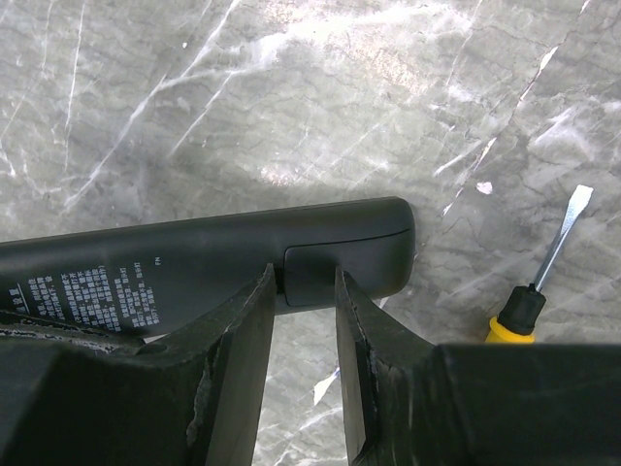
(1) Is the screwdriver at 514,324 right of the gripper or left of it?
Solution: Right, judging by the image.
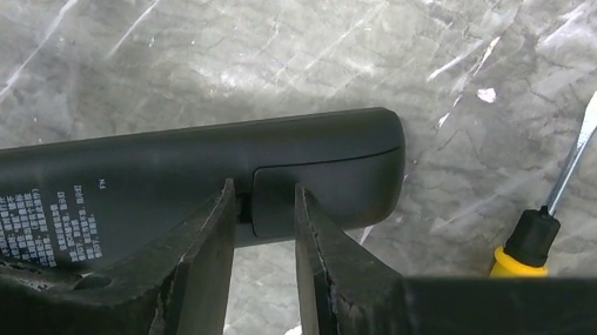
(2) Is the screwdriver at 523,255 right of the gripper or left of it?
Solution: Right, judging by the image.
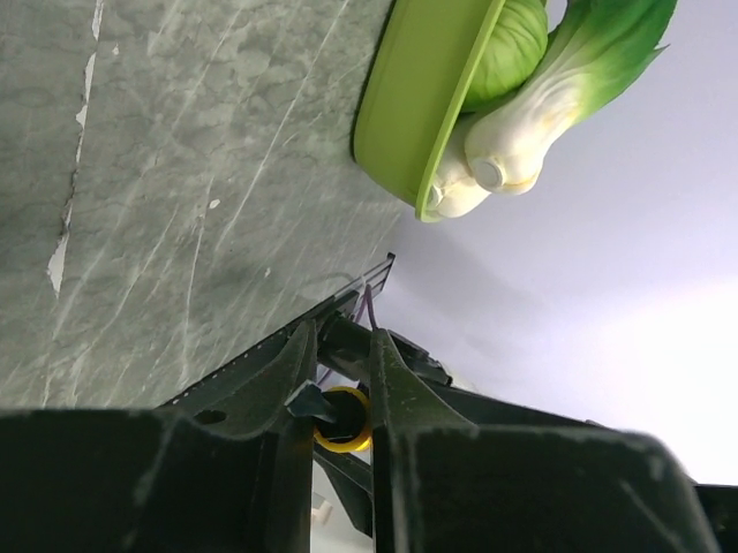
(3) Is the lime-green plastic tray at 434,40 right of the gripper or left of it?
Solution: Right, judging by the image.
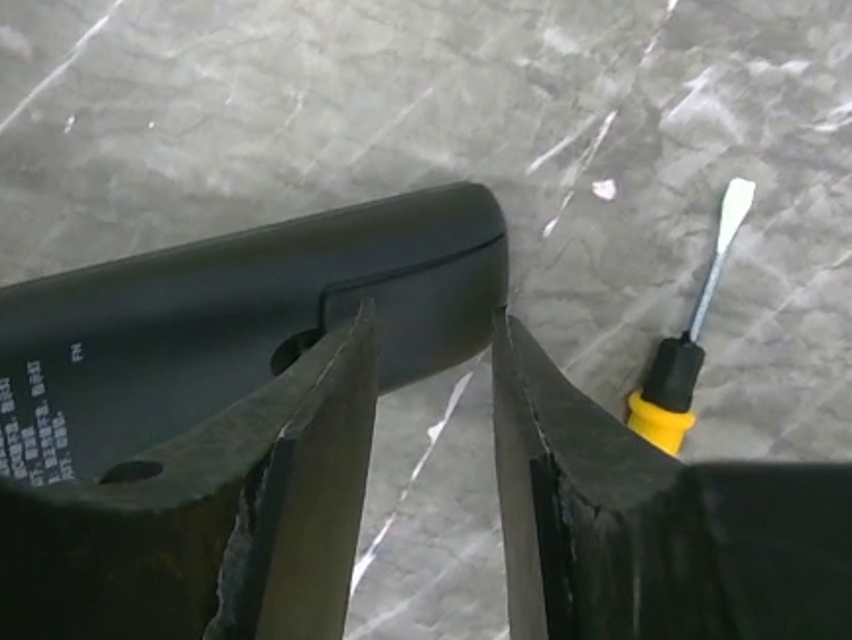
(4) Is the screwdriver at 662,416 right of the gripper or left of it?
Solution: Right, judging by the image.
